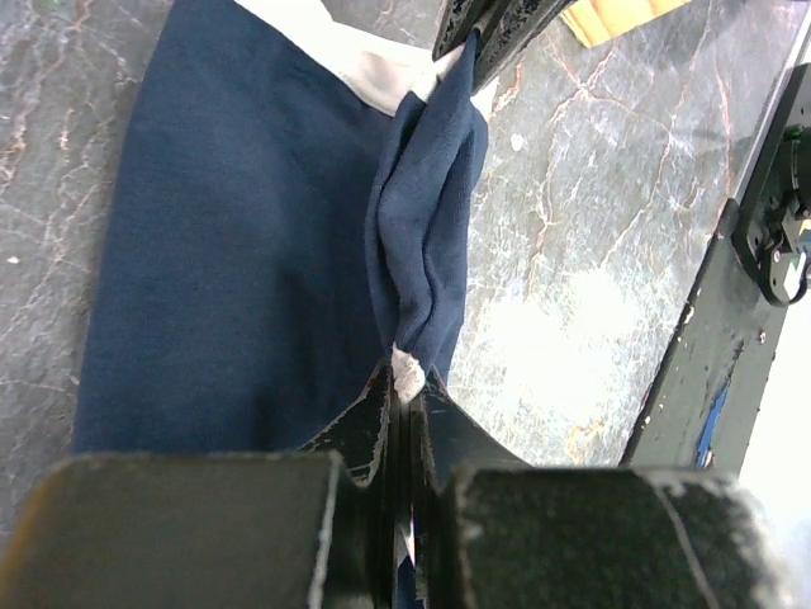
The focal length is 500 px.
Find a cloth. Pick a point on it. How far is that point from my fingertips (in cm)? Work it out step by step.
Where the fingertips would meet: pixel (407, 368), depth ≈ 14.9 cm
Cloth: pixel (285, 244), depth ≈ 13.9 cm
Ahead = object depth - fingertip depth = 13.9 - 14.9 = -1.0 cm
Right of the fingertips ≈ -3.4 cm
Down from the fingertips ≈ -3.6 cm
Total distance = √(ahead² + right² + down²) = √((-1.0)² + (-3.4)² + (-3.6)²) = 5.1 cm
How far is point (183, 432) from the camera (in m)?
0.12
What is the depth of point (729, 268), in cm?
31.8
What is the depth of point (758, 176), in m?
0.34
